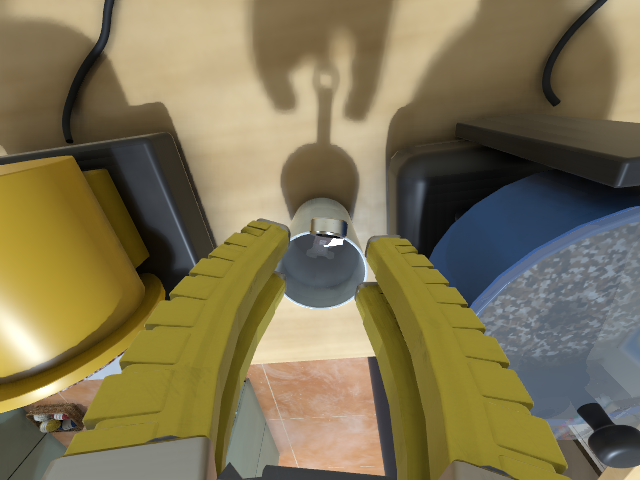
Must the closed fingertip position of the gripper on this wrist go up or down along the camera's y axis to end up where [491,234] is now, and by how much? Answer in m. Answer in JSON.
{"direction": "up", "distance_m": 0.018}

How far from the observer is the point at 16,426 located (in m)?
2.00

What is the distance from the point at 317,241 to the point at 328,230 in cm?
7.5

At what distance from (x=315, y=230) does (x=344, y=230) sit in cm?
1.6

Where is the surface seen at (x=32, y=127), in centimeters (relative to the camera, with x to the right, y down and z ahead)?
(-28.5, -11.2, 26.8)

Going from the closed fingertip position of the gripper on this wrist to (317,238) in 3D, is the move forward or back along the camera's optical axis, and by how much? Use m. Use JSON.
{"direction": "forward", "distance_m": 0.053}

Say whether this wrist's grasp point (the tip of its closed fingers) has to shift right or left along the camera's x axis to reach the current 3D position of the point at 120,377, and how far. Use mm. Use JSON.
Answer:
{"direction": "left", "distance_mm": 46}

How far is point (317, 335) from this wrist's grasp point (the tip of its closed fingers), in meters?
0.28

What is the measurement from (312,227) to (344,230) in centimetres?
1.8

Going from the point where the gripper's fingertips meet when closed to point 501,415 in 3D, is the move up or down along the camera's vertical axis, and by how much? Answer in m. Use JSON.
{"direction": "down", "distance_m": 0.025}

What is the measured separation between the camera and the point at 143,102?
0.26 m

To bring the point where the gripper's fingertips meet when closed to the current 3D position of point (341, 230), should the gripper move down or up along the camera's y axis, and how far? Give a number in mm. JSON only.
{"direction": "up", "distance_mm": 21}

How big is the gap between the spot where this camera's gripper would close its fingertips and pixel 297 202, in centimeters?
16.5

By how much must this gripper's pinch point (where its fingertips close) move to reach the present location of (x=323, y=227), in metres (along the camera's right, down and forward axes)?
(-0.001, -0.022, 0.000)

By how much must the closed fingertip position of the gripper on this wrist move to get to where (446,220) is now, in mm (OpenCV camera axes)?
(101, -31, 75)

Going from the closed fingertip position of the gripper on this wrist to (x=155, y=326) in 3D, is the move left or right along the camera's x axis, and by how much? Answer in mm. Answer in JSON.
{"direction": "left", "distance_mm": 47}

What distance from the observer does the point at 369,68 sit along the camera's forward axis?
0.779ft

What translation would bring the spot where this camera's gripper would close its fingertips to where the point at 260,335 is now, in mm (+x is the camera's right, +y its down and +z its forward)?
(-30, 28, -23)

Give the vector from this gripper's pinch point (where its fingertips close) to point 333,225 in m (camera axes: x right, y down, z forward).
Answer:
(0.005, -0.023, 0.000)

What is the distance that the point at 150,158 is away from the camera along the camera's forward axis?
23.0cm
